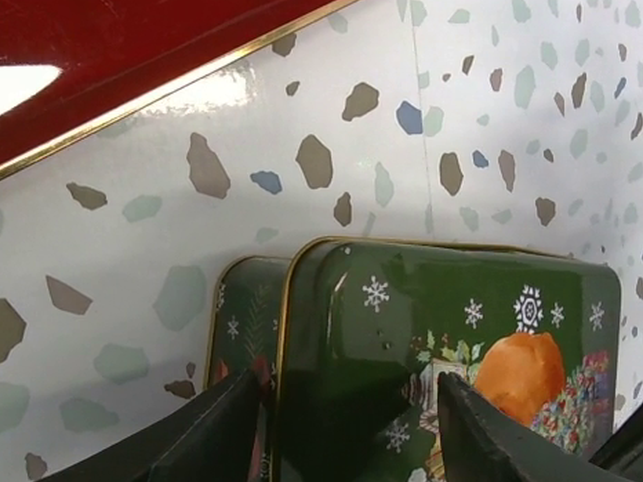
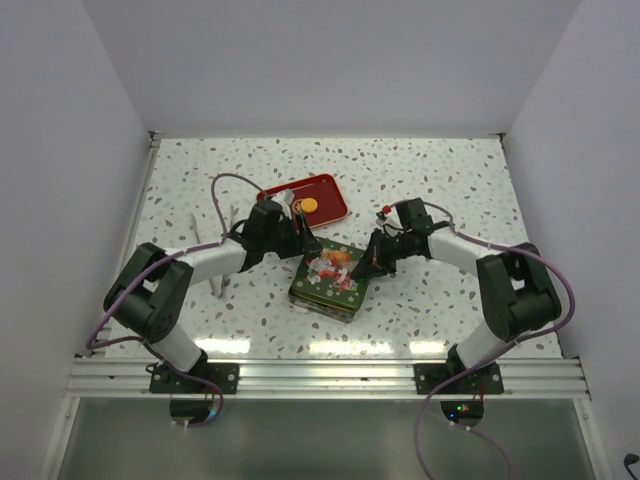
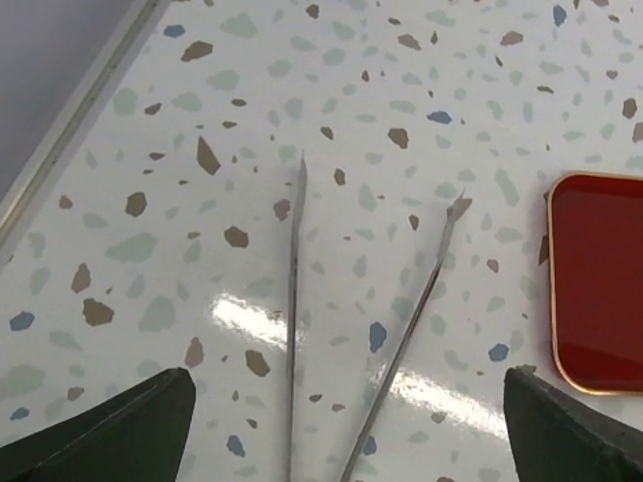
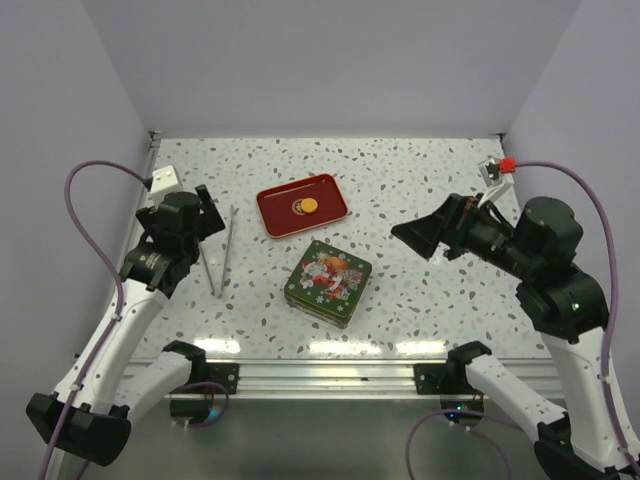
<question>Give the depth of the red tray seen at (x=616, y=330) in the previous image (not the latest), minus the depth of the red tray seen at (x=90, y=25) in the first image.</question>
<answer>26 cm</answer>
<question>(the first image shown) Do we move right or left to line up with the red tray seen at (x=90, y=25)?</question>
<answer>left</answer>
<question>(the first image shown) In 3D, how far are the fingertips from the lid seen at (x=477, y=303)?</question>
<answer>5 cm</answer>
